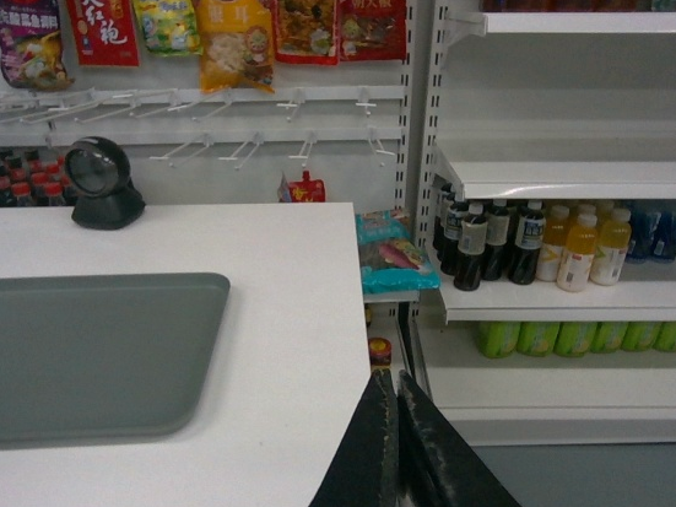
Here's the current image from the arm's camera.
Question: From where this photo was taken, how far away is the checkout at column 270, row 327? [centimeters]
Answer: about 53.9 cm

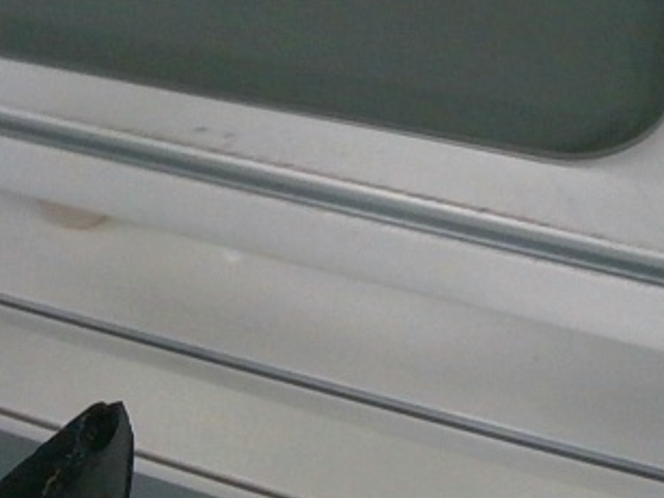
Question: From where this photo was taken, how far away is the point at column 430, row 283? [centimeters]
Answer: about 26.9 cm

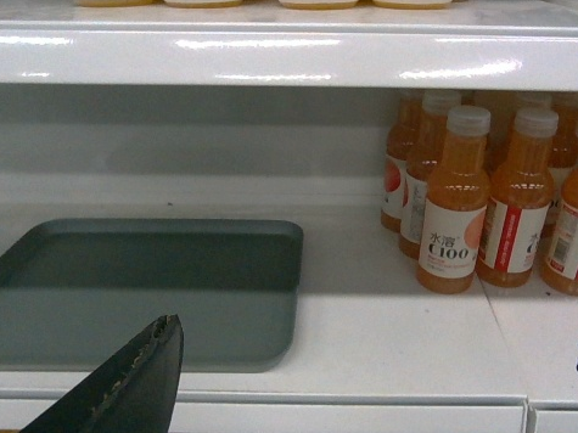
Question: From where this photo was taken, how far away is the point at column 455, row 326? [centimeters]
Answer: about 47.2 cm

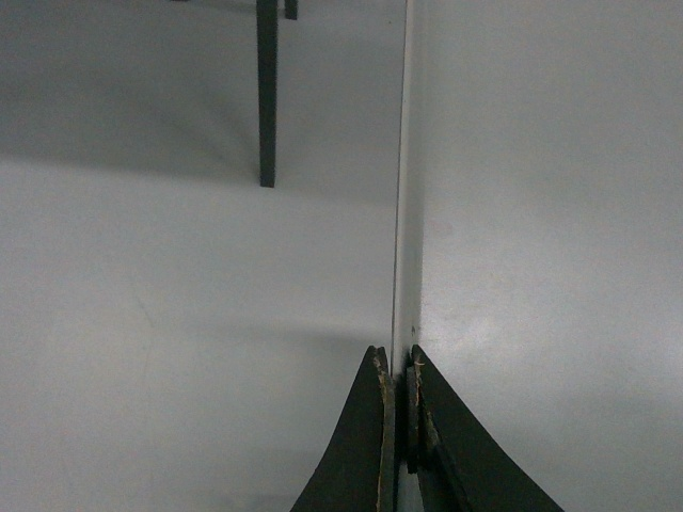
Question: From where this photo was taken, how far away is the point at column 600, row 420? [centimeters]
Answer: about 10.5 cm

